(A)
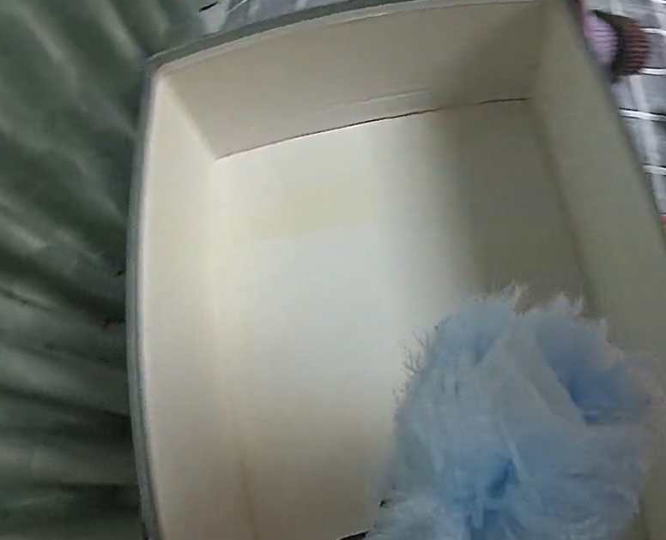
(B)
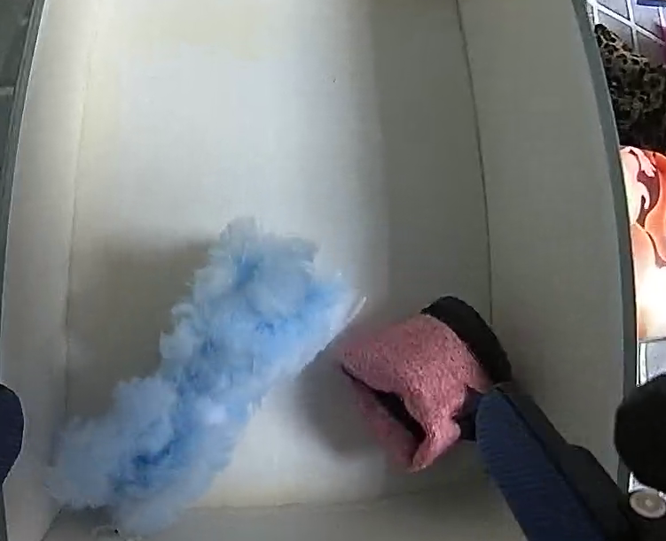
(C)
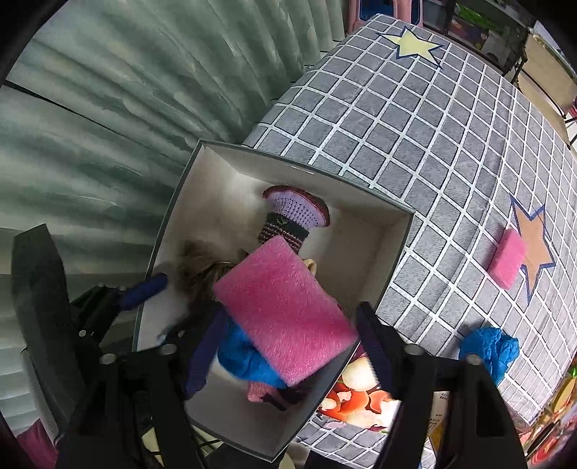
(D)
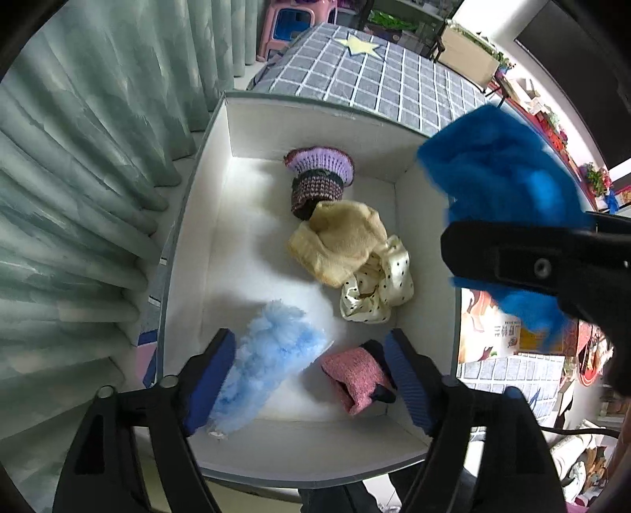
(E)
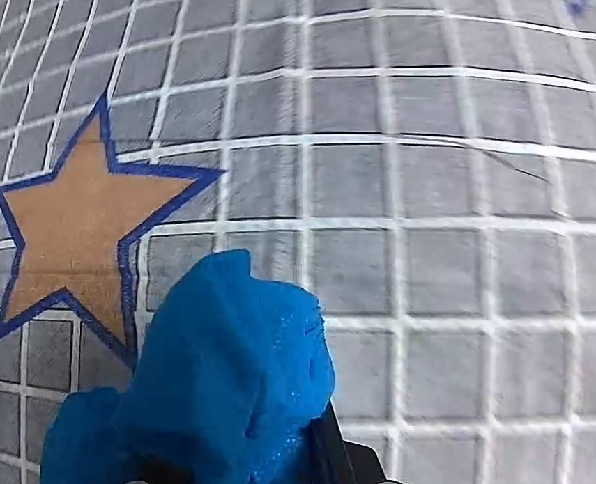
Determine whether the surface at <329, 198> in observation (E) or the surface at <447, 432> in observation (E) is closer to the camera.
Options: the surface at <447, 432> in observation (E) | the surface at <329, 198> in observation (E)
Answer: the surface at <447, 432> in observation (E)
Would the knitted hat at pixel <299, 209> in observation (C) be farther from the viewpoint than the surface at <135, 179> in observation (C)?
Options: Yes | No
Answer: No
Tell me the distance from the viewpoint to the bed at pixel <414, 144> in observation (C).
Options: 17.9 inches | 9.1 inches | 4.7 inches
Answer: 9.1 inches
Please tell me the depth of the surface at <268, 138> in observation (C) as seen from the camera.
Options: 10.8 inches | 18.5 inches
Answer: 10.8 inches
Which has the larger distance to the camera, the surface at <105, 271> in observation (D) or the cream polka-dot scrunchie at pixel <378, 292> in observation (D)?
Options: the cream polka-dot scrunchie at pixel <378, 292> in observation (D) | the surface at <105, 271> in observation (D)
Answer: the surface at <105, 271> in observation (D)
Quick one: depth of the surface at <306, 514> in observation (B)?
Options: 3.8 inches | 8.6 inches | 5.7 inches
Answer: 8.6 inches
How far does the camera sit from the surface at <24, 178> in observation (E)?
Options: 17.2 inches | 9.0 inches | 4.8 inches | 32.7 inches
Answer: 9.0 inches
